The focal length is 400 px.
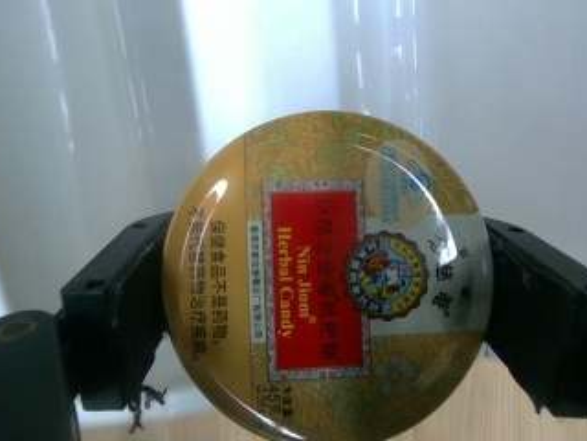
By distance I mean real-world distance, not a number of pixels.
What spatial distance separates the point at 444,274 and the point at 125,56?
189mm

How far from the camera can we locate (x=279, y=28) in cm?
20.5

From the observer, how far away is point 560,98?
23.5 cm

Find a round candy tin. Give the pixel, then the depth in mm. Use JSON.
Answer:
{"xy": [329, 276], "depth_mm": 81}

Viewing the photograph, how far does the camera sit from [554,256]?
0.264ft

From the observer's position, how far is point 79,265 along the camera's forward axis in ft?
0.72

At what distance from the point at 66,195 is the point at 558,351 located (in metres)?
0.22

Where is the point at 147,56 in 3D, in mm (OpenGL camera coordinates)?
(-74, 84, -200)

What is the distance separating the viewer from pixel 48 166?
205mm

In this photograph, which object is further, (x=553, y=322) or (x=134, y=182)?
(x=134, y=182)

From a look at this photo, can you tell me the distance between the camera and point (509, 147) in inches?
9.38

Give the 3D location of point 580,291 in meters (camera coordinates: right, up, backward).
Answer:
(0.049, -0.012, -0.069)

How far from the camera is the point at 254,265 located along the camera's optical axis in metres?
0.08

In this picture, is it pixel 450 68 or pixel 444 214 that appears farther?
pixel 450 68

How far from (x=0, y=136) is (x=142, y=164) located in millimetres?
71

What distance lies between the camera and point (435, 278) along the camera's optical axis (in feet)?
0.27

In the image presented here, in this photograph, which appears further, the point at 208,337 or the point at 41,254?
the point at 41,254
